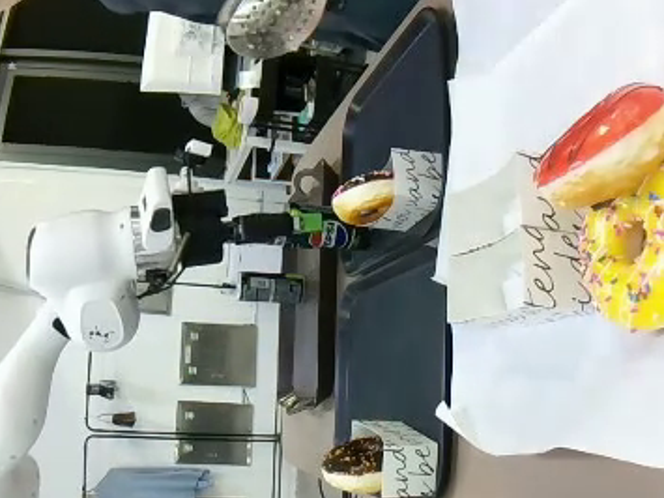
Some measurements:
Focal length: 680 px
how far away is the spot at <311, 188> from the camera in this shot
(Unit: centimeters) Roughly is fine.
118 centimeters.
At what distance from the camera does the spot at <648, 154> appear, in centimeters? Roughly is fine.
32 centimeters.
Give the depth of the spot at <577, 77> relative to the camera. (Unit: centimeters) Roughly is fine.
42 centimeters.
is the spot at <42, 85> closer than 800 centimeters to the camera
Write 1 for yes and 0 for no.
1
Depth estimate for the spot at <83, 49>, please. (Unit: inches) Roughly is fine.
162 inches.
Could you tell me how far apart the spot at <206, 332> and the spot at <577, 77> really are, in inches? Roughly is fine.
135 inches.
